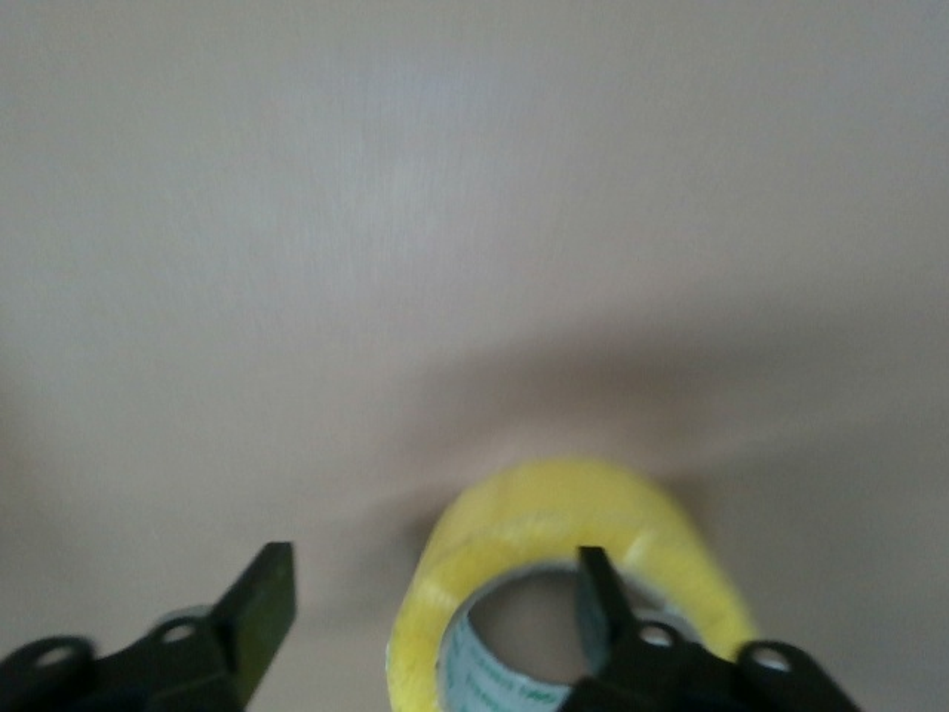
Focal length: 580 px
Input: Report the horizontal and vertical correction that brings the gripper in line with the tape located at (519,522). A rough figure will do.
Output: Right by 2 cm; up by 1 cm.
